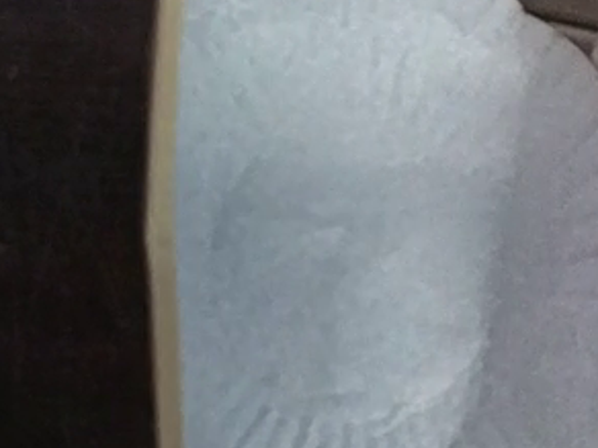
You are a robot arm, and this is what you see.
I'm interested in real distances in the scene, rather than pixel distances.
So how far is point (297, 166) from point (570, 401)? No need to be exact. Reply in plain English.

~2 inches

So how far is point (586, 21) from point (539, 318)? No need to be exact. Reply in plain English.

~2 inches

Please report the distance between the lens and point (570, 401). No need to be exact. Reply in plain English.

4 inches from the camera.

Depth reading at point (312, 401)? No need to be exact. Reply in plain English.

Roughly 4 inches.

